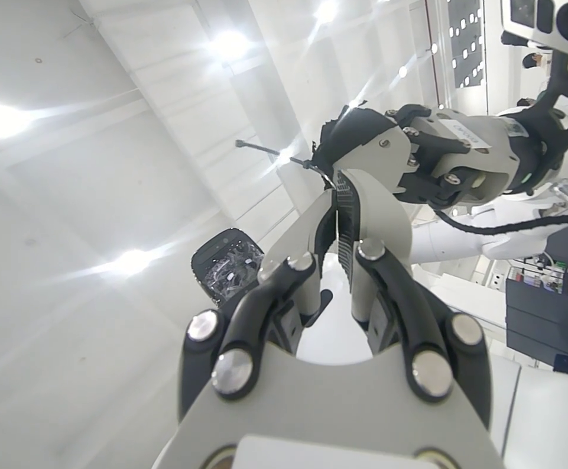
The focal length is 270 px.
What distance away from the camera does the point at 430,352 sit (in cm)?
6.5

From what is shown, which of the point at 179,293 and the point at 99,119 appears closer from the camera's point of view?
the point at 99,119

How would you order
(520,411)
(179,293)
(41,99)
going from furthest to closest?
(179,293) > (41,99) > (520,411)

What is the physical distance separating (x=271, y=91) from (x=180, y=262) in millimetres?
2139

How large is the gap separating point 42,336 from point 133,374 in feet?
3.008

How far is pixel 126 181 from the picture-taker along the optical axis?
101.61 inches

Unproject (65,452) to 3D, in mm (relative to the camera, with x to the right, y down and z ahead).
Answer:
(-1766, 1765, 3020)

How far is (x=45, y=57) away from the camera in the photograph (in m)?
2.048

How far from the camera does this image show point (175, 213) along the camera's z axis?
114.21 inches

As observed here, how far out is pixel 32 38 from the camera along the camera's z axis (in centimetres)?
197.9

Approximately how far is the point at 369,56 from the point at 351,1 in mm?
840

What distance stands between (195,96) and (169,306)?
2.132 metres

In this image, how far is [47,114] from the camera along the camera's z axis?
6.999 ft

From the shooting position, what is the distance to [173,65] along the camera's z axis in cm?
222.6

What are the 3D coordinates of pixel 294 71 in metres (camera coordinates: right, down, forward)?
(0.114, -2.036, 3.002)

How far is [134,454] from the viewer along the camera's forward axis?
11.226 feet

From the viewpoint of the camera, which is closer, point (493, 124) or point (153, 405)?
point (493, 124)
